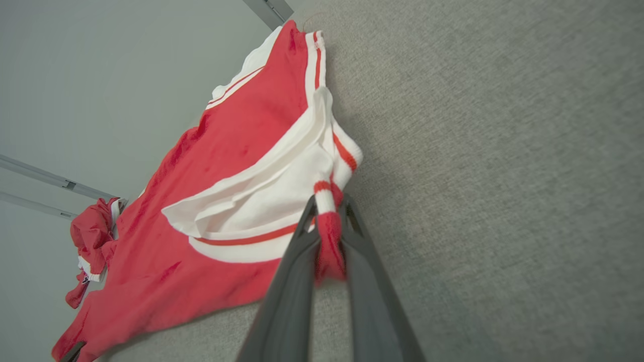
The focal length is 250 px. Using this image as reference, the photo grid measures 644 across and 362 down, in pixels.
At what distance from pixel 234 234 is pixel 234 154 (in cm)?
9.4

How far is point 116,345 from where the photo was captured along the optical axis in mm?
251

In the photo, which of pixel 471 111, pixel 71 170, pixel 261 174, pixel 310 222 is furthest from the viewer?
pixel 71 170

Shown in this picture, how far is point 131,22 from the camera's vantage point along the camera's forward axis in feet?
1.877

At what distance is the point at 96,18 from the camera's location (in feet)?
1.813

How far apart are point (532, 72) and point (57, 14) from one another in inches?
34.98

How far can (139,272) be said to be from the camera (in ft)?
0.872

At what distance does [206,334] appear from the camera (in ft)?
0.557

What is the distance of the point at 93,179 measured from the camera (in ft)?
3.080

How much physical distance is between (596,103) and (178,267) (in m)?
0.262

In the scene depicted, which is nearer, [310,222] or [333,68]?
[310,222]

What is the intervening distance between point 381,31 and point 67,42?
0.825m

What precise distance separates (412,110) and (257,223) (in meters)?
0.101

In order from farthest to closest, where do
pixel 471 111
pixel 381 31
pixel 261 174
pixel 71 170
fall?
pixel 71 170, pixel 381 31, pixel 261 174, pixel 471 111

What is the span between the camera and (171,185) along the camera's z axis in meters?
0.291

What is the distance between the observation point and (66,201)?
0.885 metres

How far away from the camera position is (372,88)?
0.489ft

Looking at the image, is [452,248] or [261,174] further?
[261,174]

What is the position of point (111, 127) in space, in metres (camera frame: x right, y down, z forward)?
(-0.677, -0.167, 0.780)

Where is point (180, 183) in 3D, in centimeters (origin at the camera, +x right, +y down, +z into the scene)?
(-16.1, 0.5, 28.1)

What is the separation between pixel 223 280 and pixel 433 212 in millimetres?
126

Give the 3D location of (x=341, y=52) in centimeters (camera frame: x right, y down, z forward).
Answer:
(1.5, -9.5, 18.5)
